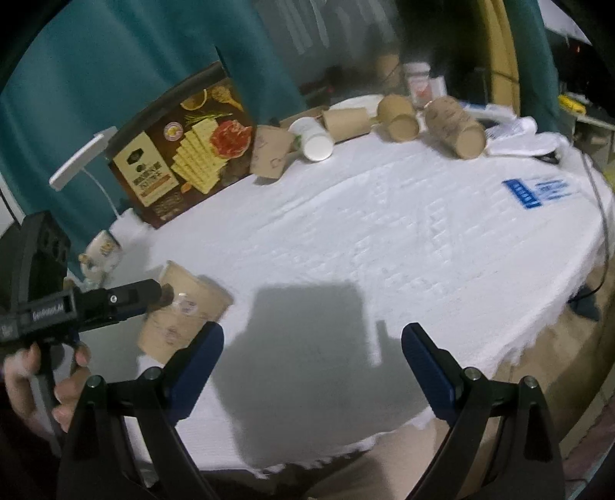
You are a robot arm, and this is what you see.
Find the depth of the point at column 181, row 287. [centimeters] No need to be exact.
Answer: ~18 centimeters
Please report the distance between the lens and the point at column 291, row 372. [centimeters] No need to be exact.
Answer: ~16 centimeters
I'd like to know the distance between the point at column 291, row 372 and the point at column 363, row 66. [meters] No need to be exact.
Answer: ~0.88 meters
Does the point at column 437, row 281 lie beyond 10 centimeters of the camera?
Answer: Yes
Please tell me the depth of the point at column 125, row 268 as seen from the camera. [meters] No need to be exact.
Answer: ~0.42 meters
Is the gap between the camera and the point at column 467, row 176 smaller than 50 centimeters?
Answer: Yes
